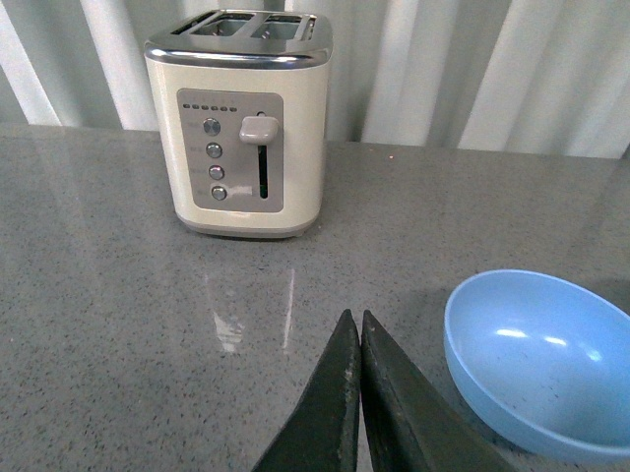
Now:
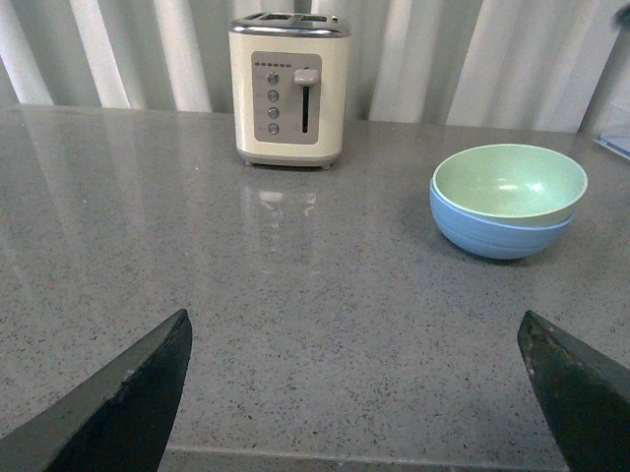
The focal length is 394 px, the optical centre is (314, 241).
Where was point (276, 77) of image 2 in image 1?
[215, 125]
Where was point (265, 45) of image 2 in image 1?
[196, 80]
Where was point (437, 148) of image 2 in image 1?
[449, 190]
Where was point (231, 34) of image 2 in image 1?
[148, 61]
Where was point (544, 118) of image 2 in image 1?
[583, 139]
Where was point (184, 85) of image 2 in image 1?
[127, 98]
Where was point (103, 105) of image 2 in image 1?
[29, 121]
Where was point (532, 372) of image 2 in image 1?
on the gripper
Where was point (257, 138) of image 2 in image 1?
[197, 203]
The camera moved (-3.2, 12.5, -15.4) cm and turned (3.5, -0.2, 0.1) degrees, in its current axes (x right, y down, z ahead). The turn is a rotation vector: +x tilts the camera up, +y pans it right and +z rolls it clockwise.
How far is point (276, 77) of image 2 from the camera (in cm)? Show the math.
Same point in image 1: (215, 125)
Lens distortion: small
With the camera's turn undone = (215, 125) rotated by (-3.5, 0.2, -0.1) degrees = (218, 151)
Shift in y = 151 - 77 = 74 px
Pixels from centre = 151 - 241 = -90 px
Depth = (focal length × move down - pixels from centre × move ahead) / shift = (394 × 12.5 - (-90) × (-15.4)) / 74 = (4925 - 1386) / 74 = 3539 / 74 = 47.8 cm
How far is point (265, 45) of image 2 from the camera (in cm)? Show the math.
Same point in image 1: (196, 80)
Lens distortion: small
With the camera's turn undone = (196, 80) rotated by (-3.5, 0.2, -0.1) degrees = (200, 108)
Shift in x = 200 - 265 = -65 px
Pixels from centre = 200 - 314 = -114 px
Depth = (focal length × move right - pixels from centre × move ahead) / shift = (394 × (-3.2) - (-114) × (-15.4)) / (-65) = (-1260.8 - 1755.6) / (-65) = -3016.4 / (-65) = 46.4 cm
